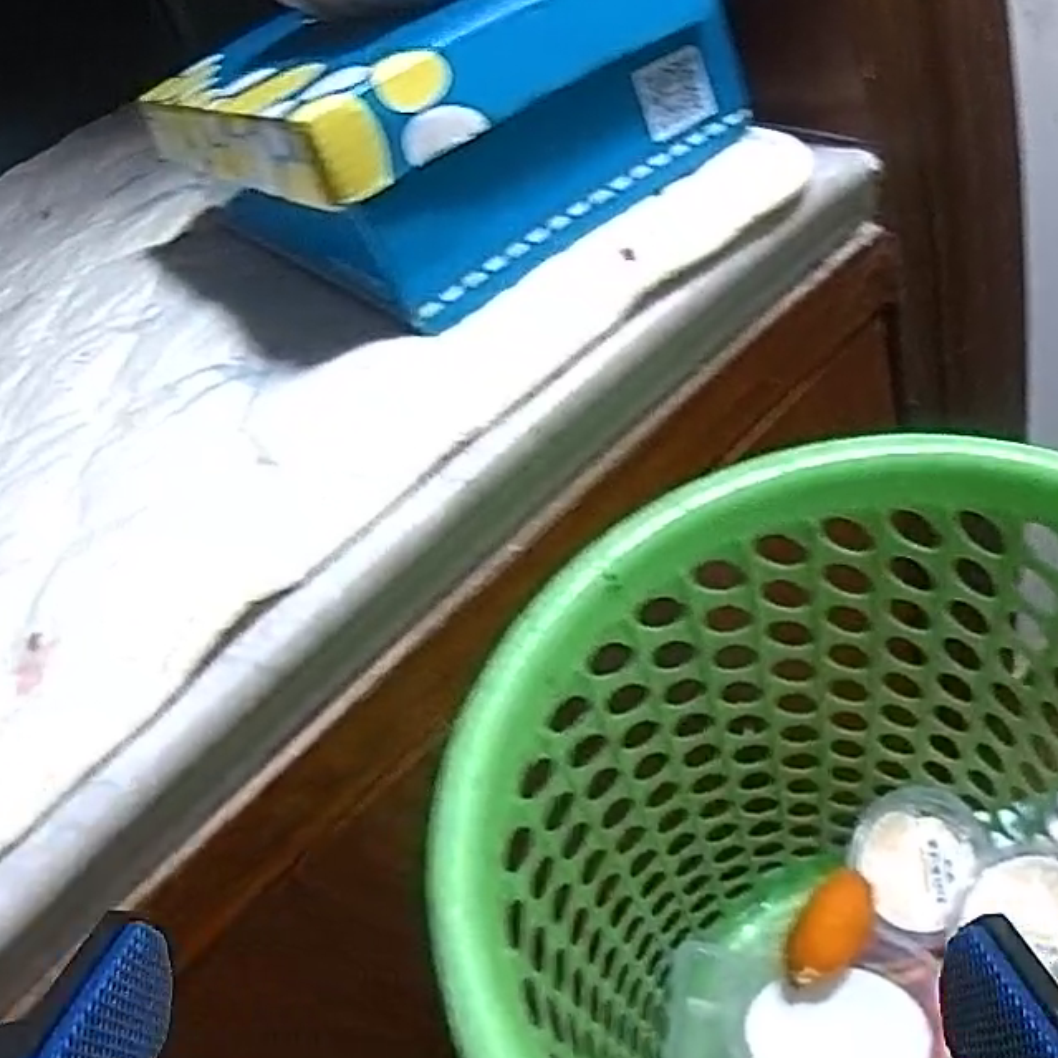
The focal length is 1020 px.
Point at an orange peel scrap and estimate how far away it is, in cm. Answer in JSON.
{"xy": [830, 928], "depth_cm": 37.3}
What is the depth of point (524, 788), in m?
0.30
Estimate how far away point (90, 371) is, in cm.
40.5
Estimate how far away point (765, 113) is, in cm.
34.9
